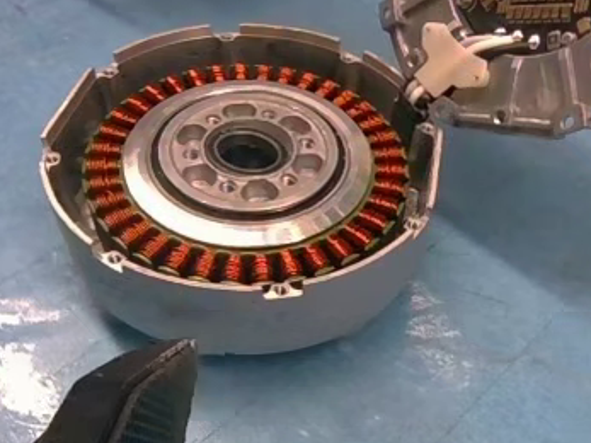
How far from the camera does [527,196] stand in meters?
0.209

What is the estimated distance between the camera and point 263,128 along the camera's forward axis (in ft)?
0.599

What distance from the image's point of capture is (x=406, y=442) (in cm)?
15.6

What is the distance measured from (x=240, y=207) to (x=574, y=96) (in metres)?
0.082

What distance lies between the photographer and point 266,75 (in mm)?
199

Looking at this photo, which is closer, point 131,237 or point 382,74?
point 131,237

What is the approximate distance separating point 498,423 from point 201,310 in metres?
0.078

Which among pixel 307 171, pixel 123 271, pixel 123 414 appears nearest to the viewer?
pixel 123 414

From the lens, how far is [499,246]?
196 mm

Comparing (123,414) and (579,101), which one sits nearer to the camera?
(123,414)

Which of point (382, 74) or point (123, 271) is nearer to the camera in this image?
point (123, 271)

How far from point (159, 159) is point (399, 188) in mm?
61

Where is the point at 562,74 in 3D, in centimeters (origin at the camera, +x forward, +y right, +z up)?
(15.9, 6.3, 3.5)

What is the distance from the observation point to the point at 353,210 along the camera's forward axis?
0.540 feet

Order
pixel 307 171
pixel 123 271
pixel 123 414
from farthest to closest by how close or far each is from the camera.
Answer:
1. pixel 307 171
2. pixel 123 271
3. pixel 123 414

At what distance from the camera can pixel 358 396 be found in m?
0.163

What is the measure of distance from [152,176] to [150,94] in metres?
0.034

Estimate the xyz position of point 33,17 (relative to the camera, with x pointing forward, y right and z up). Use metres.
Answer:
(0.261, -0.097, 0.075)

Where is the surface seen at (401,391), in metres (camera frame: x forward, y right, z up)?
(0.165, 0.027, -0.043)

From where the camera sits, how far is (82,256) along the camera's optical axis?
0.153m

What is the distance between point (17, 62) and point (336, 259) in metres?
0.150

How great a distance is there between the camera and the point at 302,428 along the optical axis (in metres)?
0.157

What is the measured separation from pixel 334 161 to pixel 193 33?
0.200 ft
